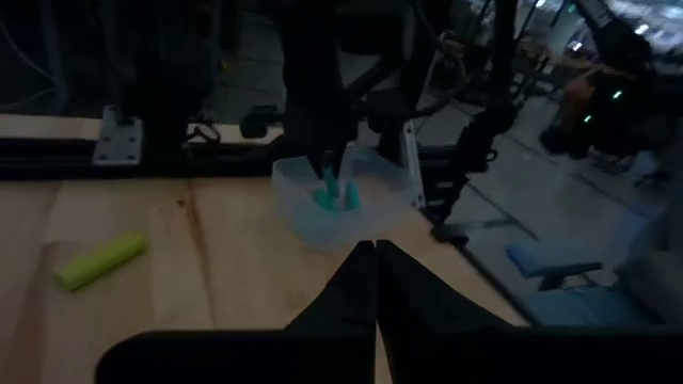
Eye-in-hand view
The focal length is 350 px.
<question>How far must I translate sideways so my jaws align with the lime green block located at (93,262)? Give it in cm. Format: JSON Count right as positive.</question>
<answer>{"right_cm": -23.9}</answer>
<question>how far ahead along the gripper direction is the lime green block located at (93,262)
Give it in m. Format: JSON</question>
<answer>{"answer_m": 0.174}</answer>
